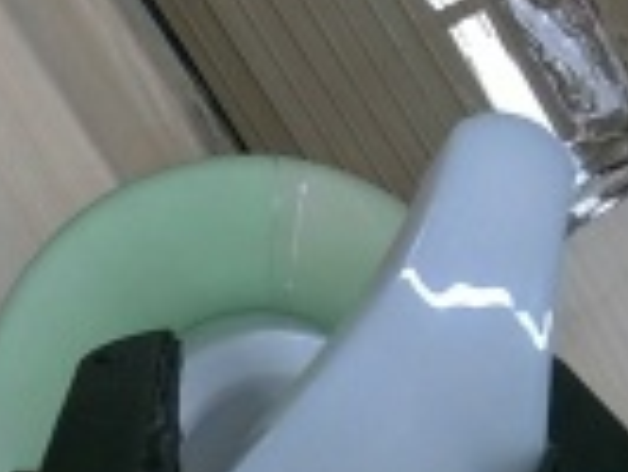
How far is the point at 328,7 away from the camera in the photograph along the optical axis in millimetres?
396

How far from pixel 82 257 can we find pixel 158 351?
0.045 metres

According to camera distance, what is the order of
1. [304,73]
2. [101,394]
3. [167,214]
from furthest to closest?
1. [304,73]
2. [167,214]
3. [101,394]

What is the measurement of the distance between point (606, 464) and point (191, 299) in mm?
86

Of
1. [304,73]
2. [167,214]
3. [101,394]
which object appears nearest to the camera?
[101,394]

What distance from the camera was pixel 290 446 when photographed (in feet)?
0.287

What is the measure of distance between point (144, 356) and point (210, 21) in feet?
0.955

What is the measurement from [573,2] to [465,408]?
0.346 meters

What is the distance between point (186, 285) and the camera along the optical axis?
16.0cm

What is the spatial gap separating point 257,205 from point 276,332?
0.079 ft

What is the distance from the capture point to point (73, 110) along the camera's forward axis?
381 mm

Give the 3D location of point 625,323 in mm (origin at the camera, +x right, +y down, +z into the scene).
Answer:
(122, 36, 416)

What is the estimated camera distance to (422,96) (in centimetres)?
40.1

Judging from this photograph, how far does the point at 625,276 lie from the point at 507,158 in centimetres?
33.3

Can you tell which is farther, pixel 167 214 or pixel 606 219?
pixel 606 219

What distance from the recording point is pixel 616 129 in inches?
16.28

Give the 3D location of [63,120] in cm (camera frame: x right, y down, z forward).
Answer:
(-9.3, -4.2, 38.1)

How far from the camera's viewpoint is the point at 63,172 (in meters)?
0.381

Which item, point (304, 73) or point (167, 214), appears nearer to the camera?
point (167, 214)

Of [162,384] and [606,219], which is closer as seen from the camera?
[162,384]

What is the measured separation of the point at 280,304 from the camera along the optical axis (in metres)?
0.162

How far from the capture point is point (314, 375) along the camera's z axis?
0.296ft

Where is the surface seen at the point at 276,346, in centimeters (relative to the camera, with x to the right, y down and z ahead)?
(-0.5, 1.6, 14.4)
